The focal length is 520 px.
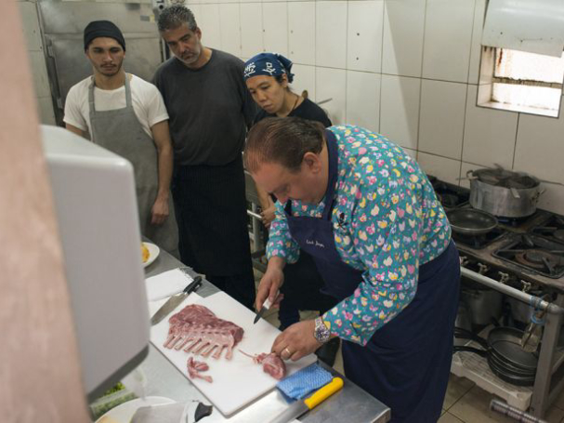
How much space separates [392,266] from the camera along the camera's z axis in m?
1.26

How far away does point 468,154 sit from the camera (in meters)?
2.60

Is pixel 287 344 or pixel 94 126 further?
pixel 94 126

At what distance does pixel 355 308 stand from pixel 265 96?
1.10 m

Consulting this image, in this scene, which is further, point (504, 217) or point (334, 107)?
point (334, 107)

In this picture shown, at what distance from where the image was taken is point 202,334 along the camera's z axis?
4.72 feet

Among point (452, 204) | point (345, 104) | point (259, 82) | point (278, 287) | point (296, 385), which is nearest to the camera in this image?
point (296, 385)

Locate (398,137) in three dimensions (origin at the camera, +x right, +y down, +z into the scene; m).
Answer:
(0.65, -0.41, 2.90)

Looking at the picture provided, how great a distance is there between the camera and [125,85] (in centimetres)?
241

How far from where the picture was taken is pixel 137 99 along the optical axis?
2.44m

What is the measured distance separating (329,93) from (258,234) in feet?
3.42

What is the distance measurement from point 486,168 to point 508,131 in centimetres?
20

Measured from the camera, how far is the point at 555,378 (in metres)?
2.37

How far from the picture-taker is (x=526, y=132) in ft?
7.79

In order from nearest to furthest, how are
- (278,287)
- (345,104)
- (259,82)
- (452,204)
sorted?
1. (278,287)
2. (259,82)
3. (452,204)
4. (345,104)

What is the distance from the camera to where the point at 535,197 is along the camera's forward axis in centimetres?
231

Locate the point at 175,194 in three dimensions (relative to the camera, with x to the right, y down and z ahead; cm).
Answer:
(-57, -9, 280)

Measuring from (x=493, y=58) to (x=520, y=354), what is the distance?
139cm

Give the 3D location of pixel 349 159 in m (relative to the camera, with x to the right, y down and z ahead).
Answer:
(0.17, -0.13, 1.34)

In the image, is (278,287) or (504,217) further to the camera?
(504,217)

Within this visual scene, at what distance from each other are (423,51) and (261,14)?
134 centimetres

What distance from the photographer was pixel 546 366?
2.10 m

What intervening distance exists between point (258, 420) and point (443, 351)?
75cm
